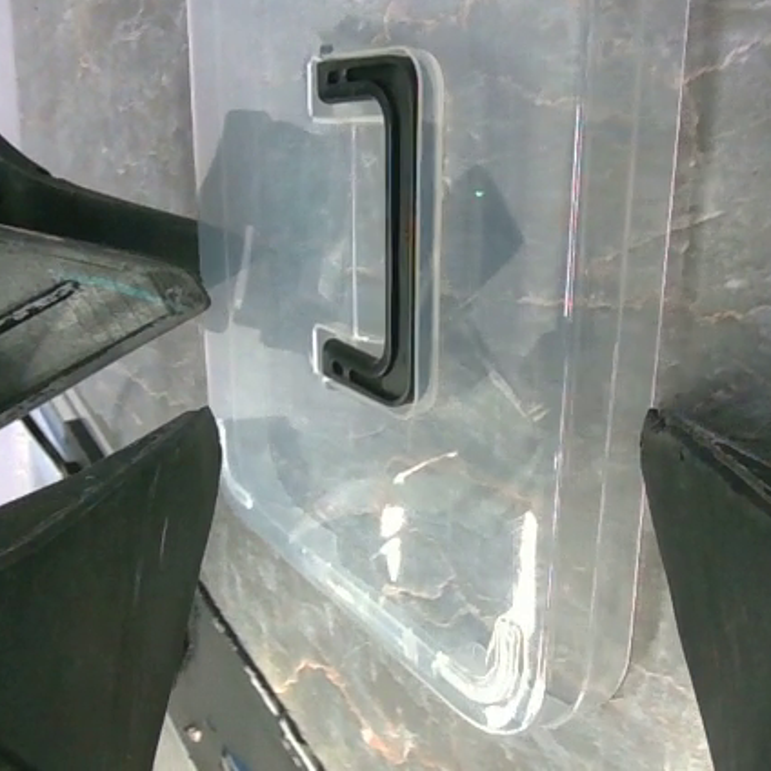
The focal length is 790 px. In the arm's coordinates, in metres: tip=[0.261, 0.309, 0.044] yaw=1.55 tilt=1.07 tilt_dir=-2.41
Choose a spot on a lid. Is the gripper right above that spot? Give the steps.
Lid: pixel (439, 39)
Going straight down, the gripper lands at: (563, 393)
Gap right in the picture ≈ -0.042 m
Gap up in the picture ≈ 0.079 m
Picture right, in the arm's axes = (cos(yaw), sin(yaw)) = (cos(1.55), sin(1.55)) = (0.021, 1.000)
Picture up, in the arm's axes = (-sin(yaw), cos(yaw)) = (-1.000, 0.021)
Move = gap right * picture right + gap up * picture up = -0.042 * (0.021, 1.000) + 0.079 * (-1.000, 0.021) = (-0.080, -0.040) m
New position = tip + move = (0.261, 0.309) + (-0.080, -0.040) = (0.181, 0.269) m
Distance to move = sqrt((-0.080)^2 + (-0.040)^2) = 0.089 m
Lined up (within 0.02 m)? 0.089 >= 0.02, so no
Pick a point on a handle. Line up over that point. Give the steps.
Handle: pixel (359, 79)
Going straight down, the gripper lands at: (563, 393)
Gap right in the picture ≈ -0.068 m
Gap up in the picture ≈ 0.072 m
Picture right, in the arm's axes = (cos(yaw), sin(yaw)) = (cos(1.55), sin(1.55)) = (0.021, 1.000)
Picture up, in the arm's axes = (-sin(yaw), cos(yaw)) = (-1.000, 0.021)
Move = gap right * picture right + gap up * picture up = -0.068 * (0.021, 1.000) + 0.072 * (-1.000, 0.021) = (-0.073, -0.066) m
New position = tip + move = (0.261, 0.309) + (-0.073, -0.066) = (0.188, 0.243) m
Distance to move = sqrt((-0.073)^2 + (-0.066)^2) = 0.098 m
Lined up to begin with (within 0.02 m)? 0.098 >= 0.02, so no
